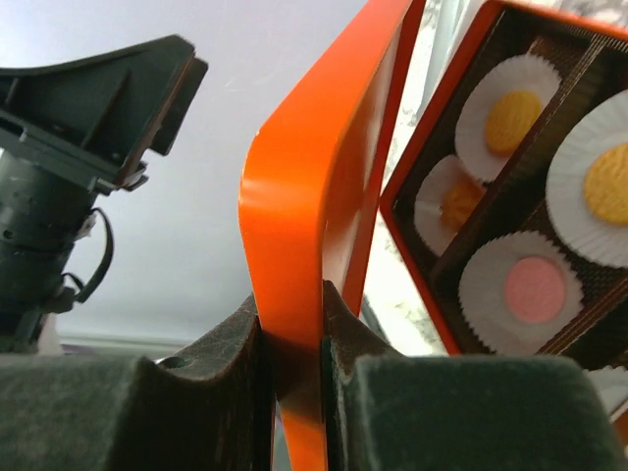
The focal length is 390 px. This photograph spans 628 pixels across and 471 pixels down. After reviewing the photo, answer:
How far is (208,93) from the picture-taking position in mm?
562

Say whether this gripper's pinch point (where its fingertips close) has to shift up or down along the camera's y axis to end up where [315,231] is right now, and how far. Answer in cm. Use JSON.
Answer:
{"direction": "up", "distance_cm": 2.1}

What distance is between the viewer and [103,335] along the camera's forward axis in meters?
0.676

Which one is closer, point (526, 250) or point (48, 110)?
point (48, 110)

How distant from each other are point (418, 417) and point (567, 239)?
0.820 ft

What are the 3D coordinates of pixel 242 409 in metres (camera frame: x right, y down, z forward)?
(-0.013, 0.030, 0.067)

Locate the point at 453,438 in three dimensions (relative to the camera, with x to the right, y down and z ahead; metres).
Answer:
(0.011, 0.016, 0.030)

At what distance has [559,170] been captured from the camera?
0.244 meters

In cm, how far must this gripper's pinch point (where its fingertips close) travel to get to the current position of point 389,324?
31.2

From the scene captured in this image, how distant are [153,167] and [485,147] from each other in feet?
1.581

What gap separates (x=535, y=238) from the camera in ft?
0.824

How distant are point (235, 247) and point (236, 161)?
0.162 metres

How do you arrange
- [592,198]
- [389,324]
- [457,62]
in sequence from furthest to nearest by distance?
[389,324]
[457,62]
[592,198]

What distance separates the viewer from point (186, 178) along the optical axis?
616mm

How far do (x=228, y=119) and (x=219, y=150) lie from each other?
51 mm

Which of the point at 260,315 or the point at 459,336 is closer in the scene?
the point at 260,315

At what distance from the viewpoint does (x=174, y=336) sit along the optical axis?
0.721 m

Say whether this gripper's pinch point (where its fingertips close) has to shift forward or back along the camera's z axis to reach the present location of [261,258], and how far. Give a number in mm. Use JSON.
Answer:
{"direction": "back", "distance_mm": 69}

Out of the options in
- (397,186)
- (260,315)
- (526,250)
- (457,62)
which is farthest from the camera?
(397,186)

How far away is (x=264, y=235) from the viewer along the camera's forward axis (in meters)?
0.076

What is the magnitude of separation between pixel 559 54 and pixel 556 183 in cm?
9.7

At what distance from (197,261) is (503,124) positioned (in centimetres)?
54.9

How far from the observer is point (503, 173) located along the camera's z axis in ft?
0.842

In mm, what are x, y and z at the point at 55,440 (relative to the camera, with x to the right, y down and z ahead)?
(-21, 16, 30)

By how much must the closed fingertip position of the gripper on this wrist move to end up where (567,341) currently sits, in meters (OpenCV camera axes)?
(0.135, 0.034, 0.047)

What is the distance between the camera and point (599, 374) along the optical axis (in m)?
0.200

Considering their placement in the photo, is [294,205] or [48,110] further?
[48,110]
